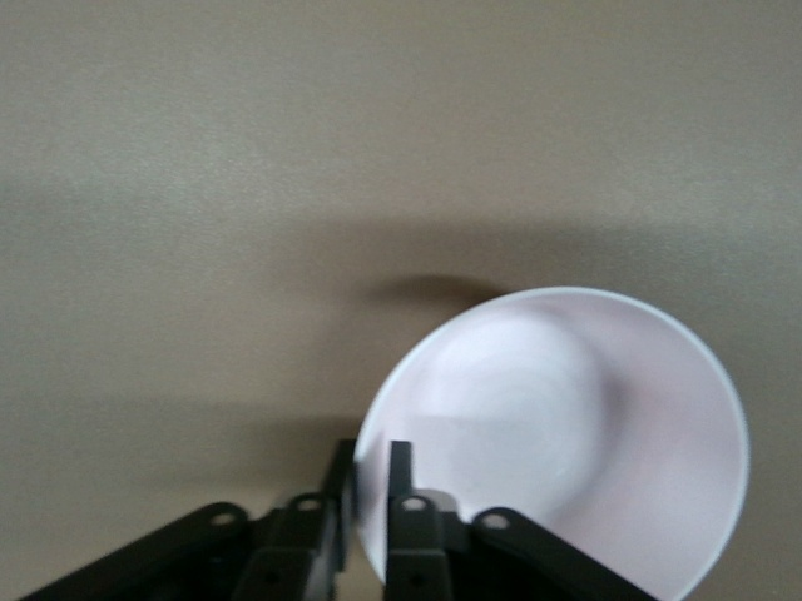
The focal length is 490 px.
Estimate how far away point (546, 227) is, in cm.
17.5
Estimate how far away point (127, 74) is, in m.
0.16
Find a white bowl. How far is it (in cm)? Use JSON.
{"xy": [572, 407], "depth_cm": 18.2}
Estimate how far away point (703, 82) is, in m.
0.17
